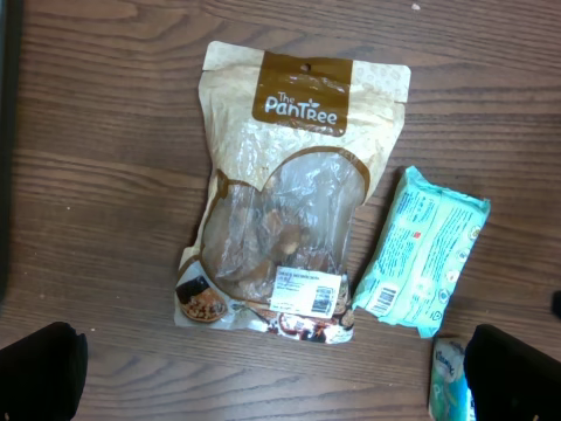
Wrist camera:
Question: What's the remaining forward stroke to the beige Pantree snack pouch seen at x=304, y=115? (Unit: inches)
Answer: 8.3

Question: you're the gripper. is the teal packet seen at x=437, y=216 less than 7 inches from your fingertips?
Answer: No

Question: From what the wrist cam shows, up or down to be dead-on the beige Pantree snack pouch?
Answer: up

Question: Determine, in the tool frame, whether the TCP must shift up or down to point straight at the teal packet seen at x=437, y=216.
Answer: down

